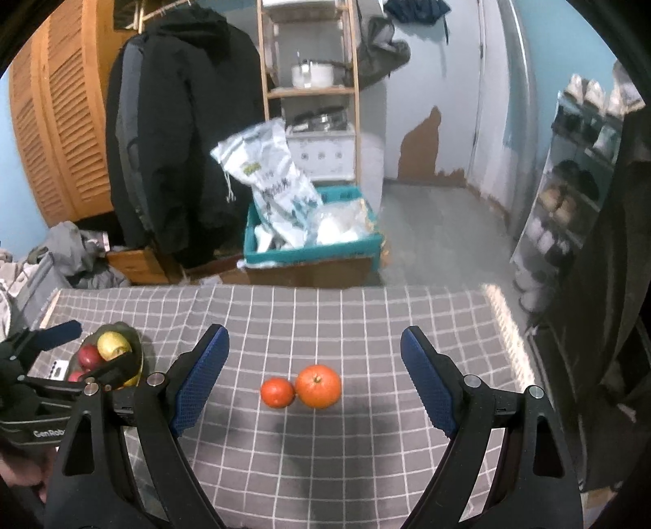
Question: How do the small tangerine at pixel column 277, row 392 and the surface at column 355, row 311 compare, which is closer to the camera?
Answer: The small tangerine at pixel column 277, row 392.

Question: How do the larger orange fruit at pixel column 318, row 386 and the surface at column 485, row 103 compare, which is closer to the camera?
Answer: The larger orange fruit at pixel column 318, row 386.

Question: How do the surface at column 373, row 149 and the surface at column 440, row 113 compare, which is closer to the camera?
Answer: The surface at column 373, row 149.

Question: How do the surface at column 377, row 309 and the surface at column 223, row 239 compare, which is closer to the camera?
Answer: The surface at column 377, row 309.

Question: From the larger orange fruit at pixel column 318, row 386, how far is the small tangerine at pixel column 277, row 392?
Answer: ~5.7 cm.

Question: I'd like the distance from the camera to the surface at column 523, row 255.
Answer: ~92.1 cm.

Question: How much distance lies between the surface at column 485, row 103 and the surface at column 355, row 311, point to point?
Answer: ~173.3 cm.

